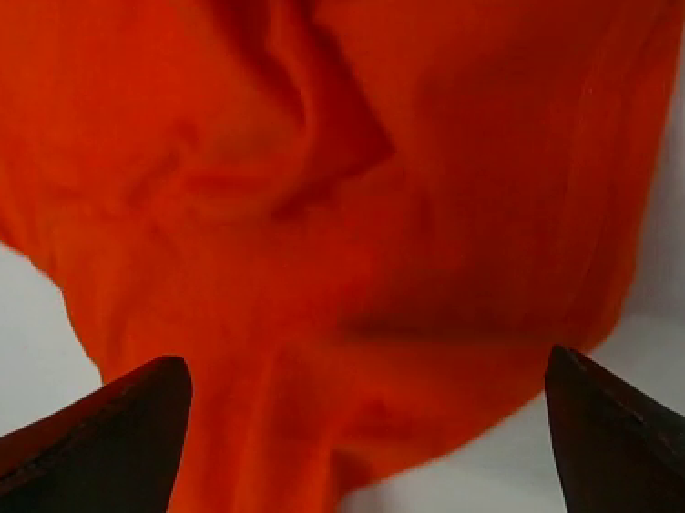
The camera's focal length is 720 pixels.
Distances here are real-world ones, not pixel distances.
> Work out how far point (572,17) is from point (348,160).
Looks like 61mm.
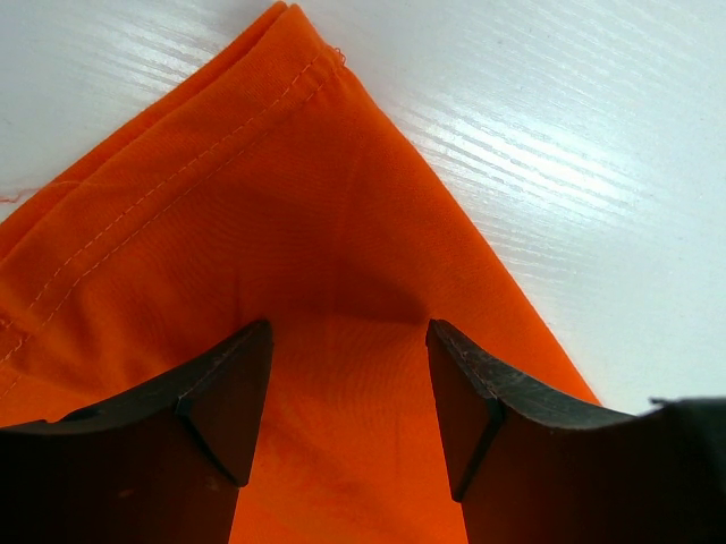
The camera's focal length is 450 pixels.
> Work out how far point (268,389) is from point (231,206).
Looks like 64mm.
